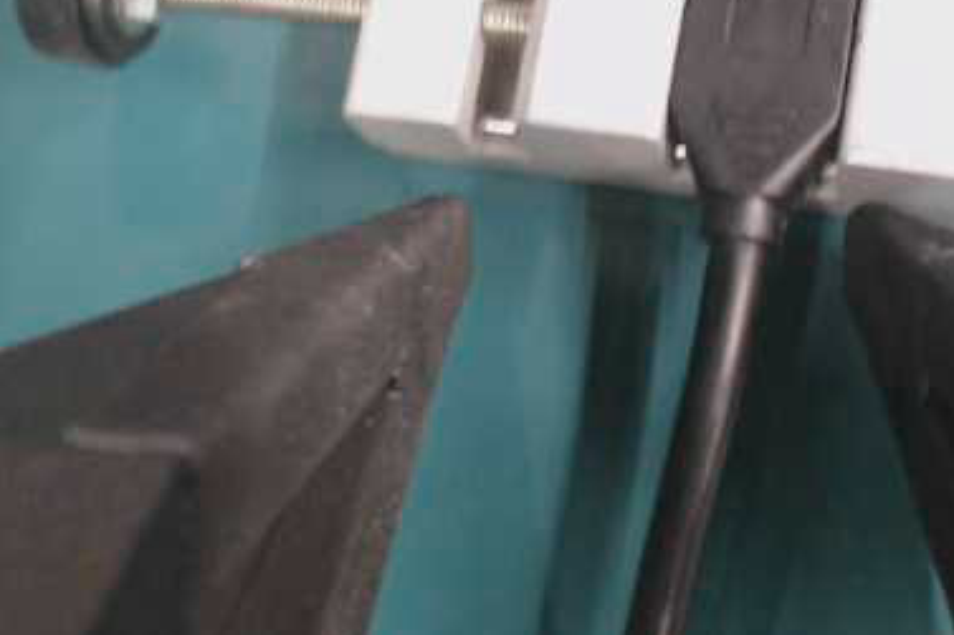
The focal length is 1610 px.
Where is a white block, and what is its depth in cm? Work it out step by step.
Pixel: (418, 61)
Edge pixels: (367, 8), (480, 26)
Apparent size = sqrt((480 - 367)^2 + (26 - 8)^2) = 114 px
Actual size: about 1.1 cm
Distance from the camera = focal length * actual size / apparent size = 1610 * 1.1 / 114 = 15.5 cm
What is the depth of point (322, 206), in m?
0.174
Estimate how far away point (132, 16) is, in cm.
16.4
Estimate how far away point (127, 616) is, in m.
0.093
